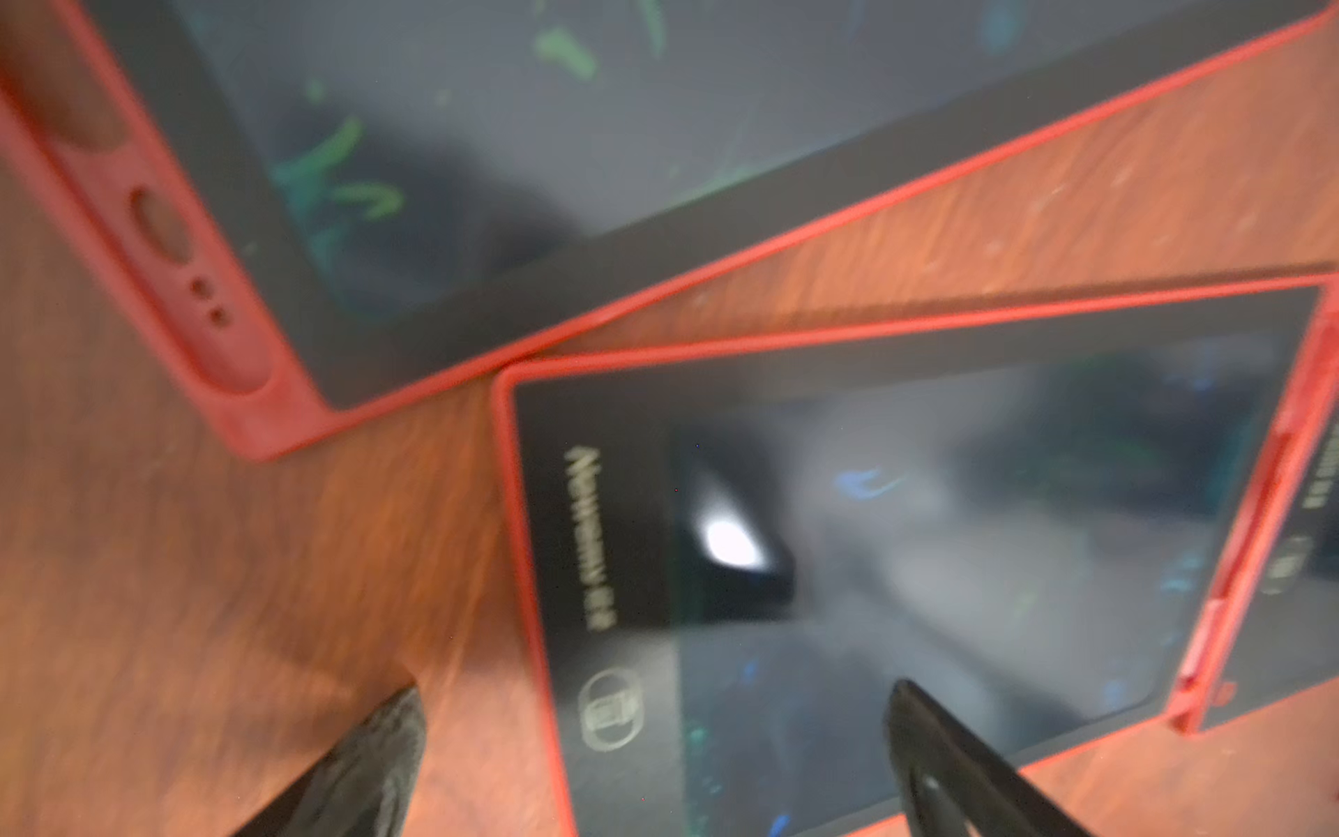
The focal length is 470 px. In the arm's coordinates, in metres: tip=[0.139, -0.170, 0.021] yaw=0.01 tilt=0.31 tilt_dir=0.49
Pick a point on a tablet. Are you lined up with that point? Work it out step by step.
Tablet: pixel (955, 503)
Where the gripper would land: (647, 655)
Error right in the image ≈ 0.079 m
Error up in the image ≈ 0.025 m
Image right, in the arm's axes = (cos(yaw), sin(yaw)) = (cos(0.01), sin(0.01)) = (1.000, 0.010)
Image up, in the arm's axes = (-sin(yaw), cos(yaw)) = (-0.010, 1.000)
Move = error right × image right + error up × image up = 0.079 × (1.000, 0.010) + 0.025 × (-0.010, 1.000) = (0.079, 0.026) m
Goal = tip + move = (0.139, -0.170) + (0.079, 0.026) = (0.218, -0.144) m
Length of the move = √(0.079² + 0.026²) = 0.083 m
Lined up (within 0.02 m)? 0.083 ≥ 0.02, so no
